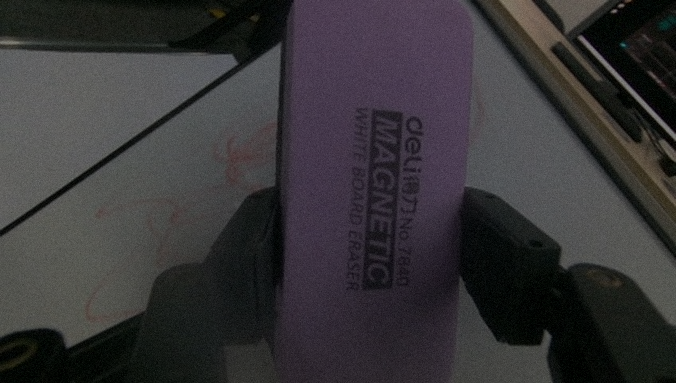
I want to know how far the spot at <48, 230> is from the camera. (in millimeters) 165
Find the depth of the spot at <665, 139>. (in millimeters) 1450
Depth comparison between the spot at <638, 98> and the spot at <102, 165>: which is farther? spot at <638, 98>
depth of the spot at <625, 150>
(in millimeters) 1158
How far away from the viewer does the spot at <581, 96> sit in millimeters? 1150
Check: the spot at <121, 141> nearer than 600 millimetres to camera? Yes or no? yes
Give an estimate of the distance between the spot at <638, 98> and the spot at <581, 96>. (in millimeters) 503
